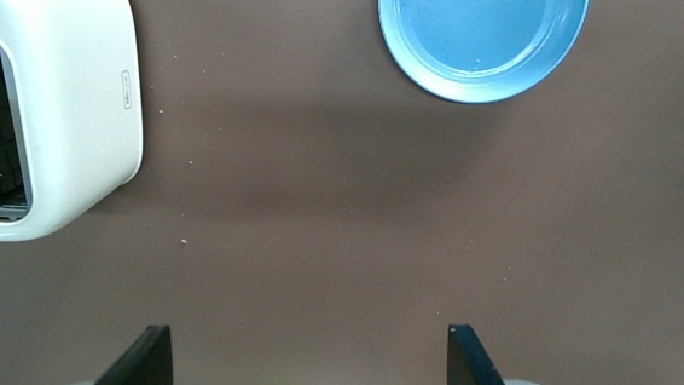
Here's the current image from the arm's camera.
- If the white toaster seen at (45, 86) were pushed a little toward the right edge of the frame, would it get farther from the centre? Return JSON.
- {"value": "no"}
- If I push the white toaster seen at (45, 86) from its left side, will it move away from the centre or toward the centre of the photo? Return JSON.
- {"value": "toward the centre"}
